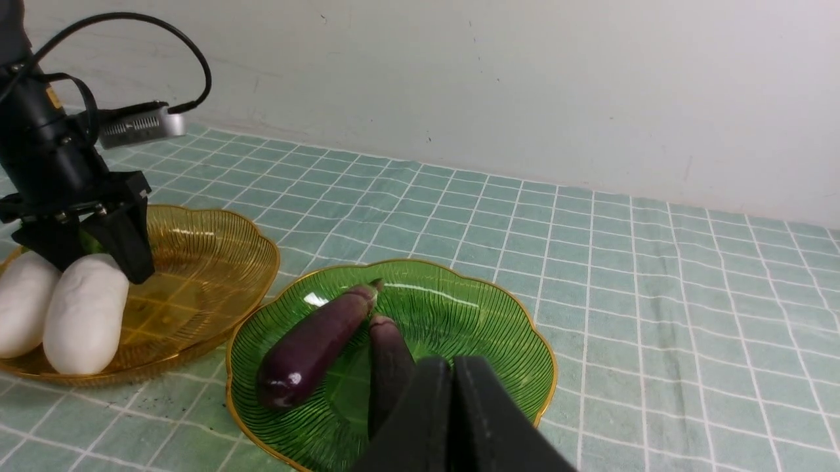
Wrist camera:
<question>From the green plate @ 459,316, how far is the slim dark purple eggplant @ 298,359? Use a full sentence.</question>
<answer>The estimated distance from the slim dark purple eggplant @ 298,359 to the green plate @ 459,316 is 16.2 centimetres.</answer>
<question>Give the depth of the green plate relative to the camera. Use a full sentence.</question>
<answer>In camera coordinates, the green plate has a depth of 54.2 centimetres.</answer>
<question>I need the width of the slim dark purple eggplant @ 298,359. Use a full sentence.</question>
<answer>The slim dark purple eggplant @ 298,359 has a width of 4.1 centimetres.</answer>
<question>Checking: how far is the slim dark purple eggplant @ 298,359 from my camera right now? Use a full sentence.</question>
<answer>The camera sees the slim dark purple eggplant @ 298,359 at a depth of 43.9 centimetres.</answer>
